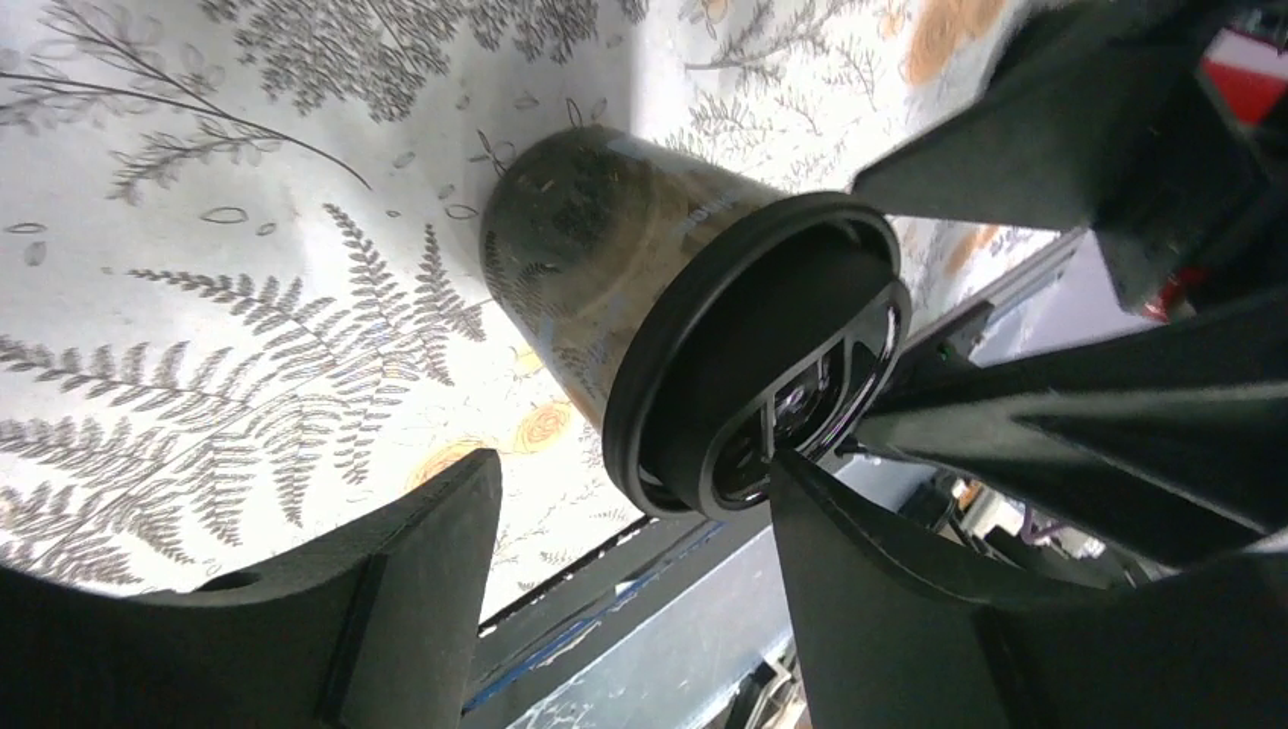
Query: Does the black round plastic sip lid at (x=758, y=360) surpass 1 inch in width?
Result: yep
Query: Along the viewing direction, how far away is the black round plastic sip lid at (x=758, y=360)?
Result: roughly 5.0 inches
